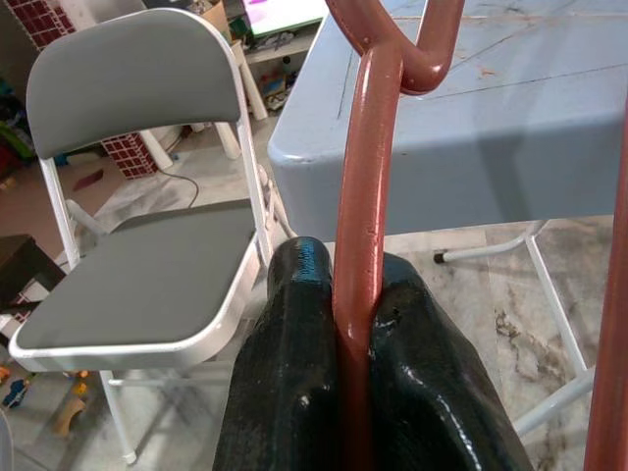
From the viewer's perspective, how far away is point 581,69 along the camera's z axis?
0.16m

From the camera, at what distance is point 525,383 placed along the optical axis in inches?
31.53

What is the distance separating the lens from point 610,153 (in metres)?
0.14

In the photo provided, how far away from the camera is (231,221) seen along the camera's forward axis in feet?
2.69

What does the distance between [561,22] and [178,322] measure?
1.895 ft

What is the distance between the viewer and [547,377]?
2.615 ft

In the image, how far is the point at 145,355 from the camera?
57.4 cm

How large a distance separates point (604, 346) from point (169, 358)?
1.861ft

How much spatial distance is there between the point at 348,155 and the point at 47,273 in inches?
45.95

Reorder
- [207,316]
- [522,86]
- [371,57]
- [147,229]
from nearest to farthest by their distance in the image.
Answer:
[371,57], [522,86], [207,316], [147,229]

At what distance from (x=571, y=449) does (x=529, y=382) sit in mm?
129

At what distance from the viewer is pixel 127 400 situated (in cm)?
102.3

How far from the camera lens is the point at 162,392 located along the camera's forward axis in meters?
1.01

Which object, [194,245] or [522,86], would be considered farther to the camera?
[194,245]

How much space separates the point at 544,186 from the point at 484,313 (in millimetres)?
876

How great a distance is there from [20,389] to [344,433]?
4.805 ft

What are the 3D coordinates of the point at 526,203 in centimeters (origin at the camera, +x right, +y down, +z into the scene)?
(8.0, -1.2, 15.2)

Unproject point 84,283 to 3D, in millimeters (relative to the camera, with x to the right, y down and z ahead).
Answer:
(-465, 98, 788)

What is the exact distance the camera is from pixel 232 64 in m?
0.67

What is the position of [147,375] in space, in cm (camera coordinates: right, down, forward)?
(-45.5, 37.9, 105.9)

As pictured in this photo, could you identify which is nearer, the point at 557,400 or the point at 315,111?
the point at 315,111

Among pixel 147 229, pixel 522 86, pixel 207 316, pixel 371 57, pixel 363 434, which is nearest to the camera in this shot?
pixel 363 434

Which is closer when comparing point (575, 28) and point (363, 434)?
point (363, 434)
